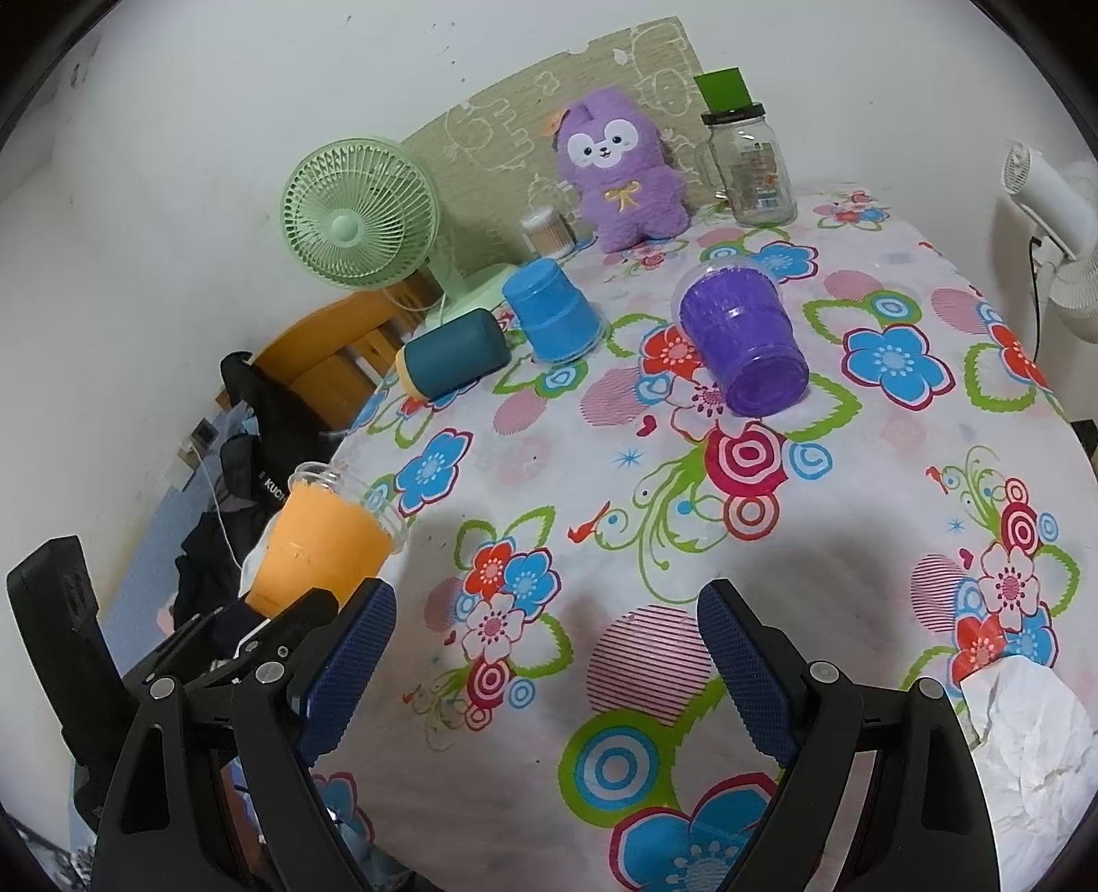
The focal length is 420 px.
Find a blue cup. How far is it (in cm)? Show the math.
Location: (562, 326)
Edges: (521, 327), (583, 295)
Size in pixels = sqrt((583 - 521)^2 + (327 - 295)^2) = 70 px
Real size ≈ 5.9 cm
Depth = focal length * real size / size in pixels = 420 * 5.9 / 70 = 35.4 cm
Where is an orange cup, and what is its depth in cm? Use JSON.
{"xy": [333, 537], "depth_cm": 18.6}
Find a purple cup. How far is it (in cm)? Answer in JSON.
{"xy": [733, 317], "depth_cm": 20.8}
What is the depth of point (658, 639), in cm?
17.9
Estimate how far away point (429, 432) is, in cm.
41.0
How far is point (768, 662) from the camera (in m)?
0.07
